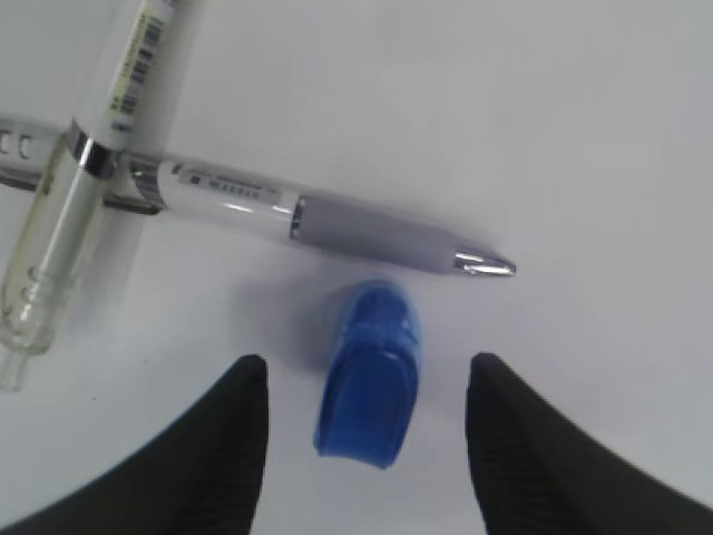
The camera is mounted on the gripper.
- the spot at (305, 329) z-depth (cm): 14.7
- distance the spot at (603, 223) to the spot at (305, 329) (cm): 8.0
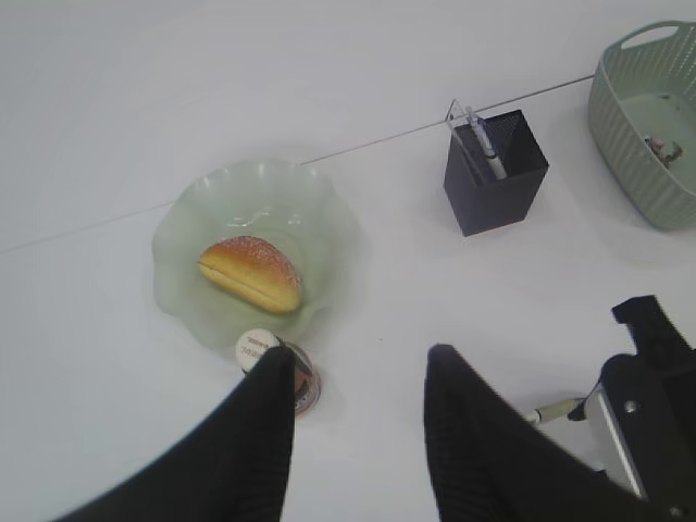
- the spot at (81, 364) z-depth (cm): 57.4
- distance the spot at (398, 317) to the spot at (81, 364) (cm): 34.1
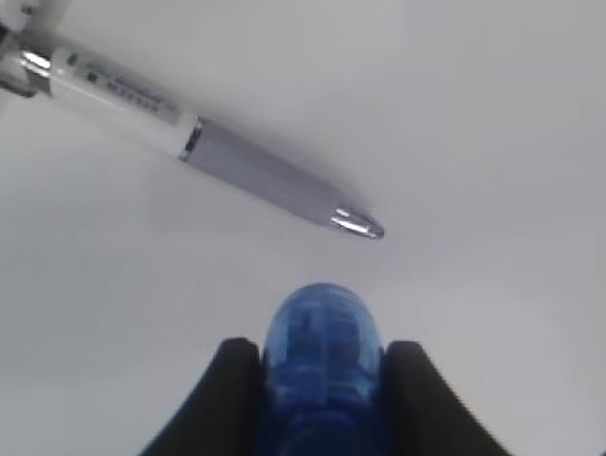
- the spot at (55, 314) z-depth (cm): 18.7
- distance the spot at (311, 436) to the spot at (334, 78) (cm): 9.9
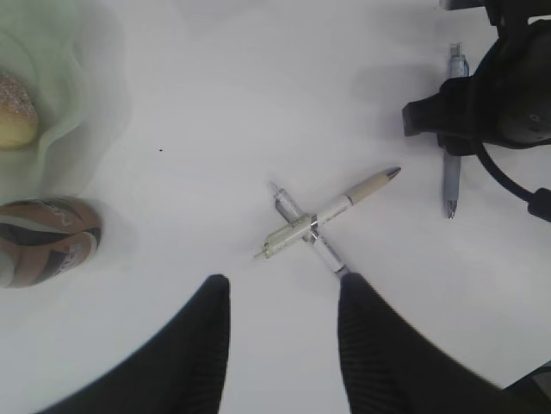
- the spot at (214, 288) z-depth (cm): 10.7
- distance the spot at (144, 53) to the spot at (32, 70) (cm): 9.1
